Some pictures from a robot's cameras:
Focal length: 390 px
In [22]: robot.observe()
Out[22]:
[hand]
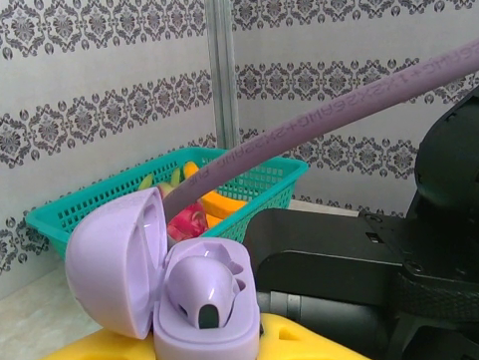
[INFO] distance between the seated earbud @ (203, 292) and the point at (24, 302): 52.7 centimetres
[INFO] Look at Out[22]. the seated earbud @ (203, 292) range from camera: 6.8 centimetres
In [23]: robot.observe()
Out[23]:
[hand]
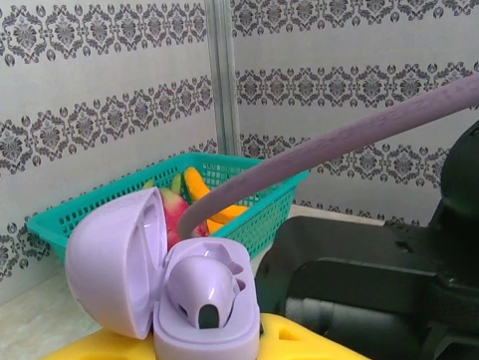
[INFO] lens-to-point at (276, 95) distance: 79.0 centimetres
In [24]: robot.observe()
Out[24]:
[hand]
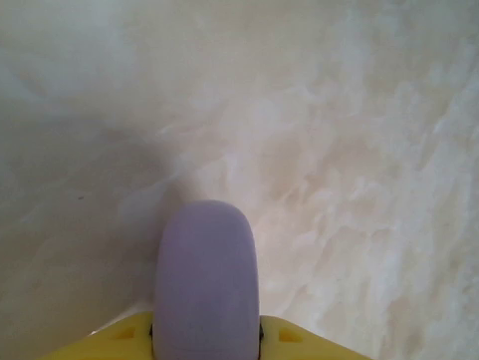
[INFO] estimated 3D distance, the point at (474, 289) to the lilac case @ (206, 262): 32.5 centimetres
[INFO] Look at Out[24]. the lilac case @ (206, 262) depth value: 7.2 centimetres
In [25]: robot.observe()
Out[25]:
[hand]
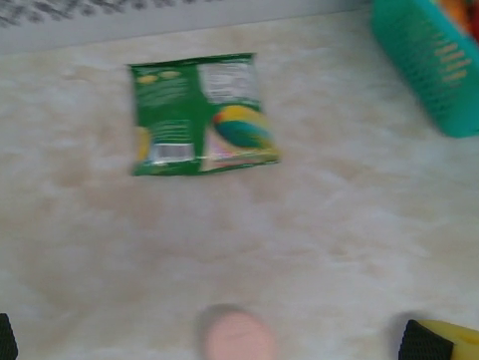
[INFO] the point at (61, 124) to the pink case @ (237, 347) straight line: 28.4 centimetres
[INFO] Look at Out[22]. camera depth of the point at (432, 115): 65.2 centimetres
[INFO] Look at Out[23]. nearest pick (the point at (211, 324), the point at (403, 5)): the point at (211, 324)
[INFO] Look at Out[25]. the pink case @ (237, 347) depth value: 26.0 centimetres
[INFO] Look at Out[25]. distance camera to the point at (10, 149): 37.2 centimetres
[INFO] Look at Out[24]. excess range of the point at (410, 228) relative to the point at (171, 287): 15.2 centimetres
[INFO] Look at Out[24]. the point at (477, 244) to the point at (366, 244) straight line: 17.8 centimetres
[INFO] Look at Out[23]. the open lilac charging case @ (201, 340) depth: 6.5 centimetres
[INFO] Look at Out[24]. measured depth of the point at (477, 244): 31.6 centimetres
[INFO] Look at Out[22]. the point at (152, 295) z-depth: 7.8 centimetres
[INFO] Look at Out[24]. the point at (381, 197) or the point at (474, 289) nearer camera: the point at (381, 197)
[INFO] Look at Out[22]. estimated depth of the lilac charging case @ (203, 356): 6.5 centimetres
